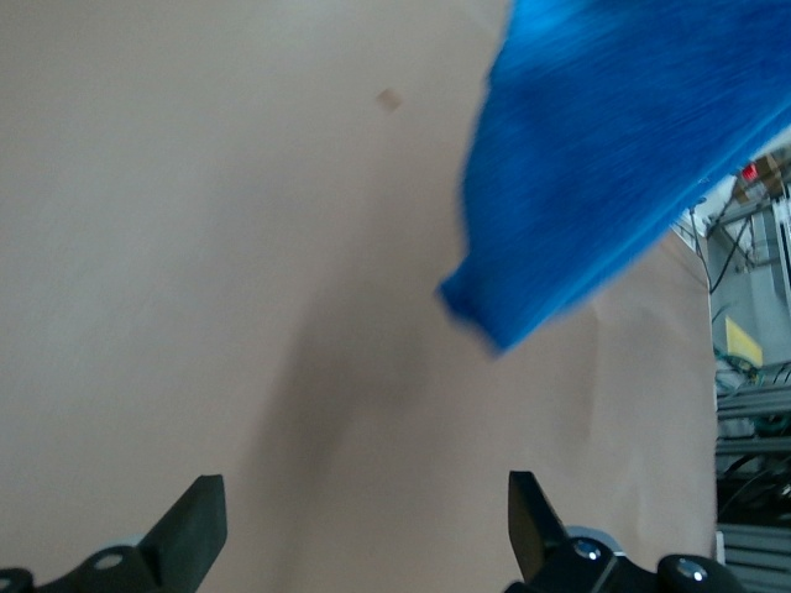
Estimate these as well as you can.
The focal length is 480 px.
What forward advance puts the fingertips level with the towel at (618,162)? Roughly is fine. Write numbers in words. -> sixty-one millimetres
Is the towel on the gripper's right or left side? -> right
If I want the jaws centered on the towel vertically in the wrist view, how far up or down do I go? Roughly is fine. Write numbers in words. -> one hundred twenty millimetres up
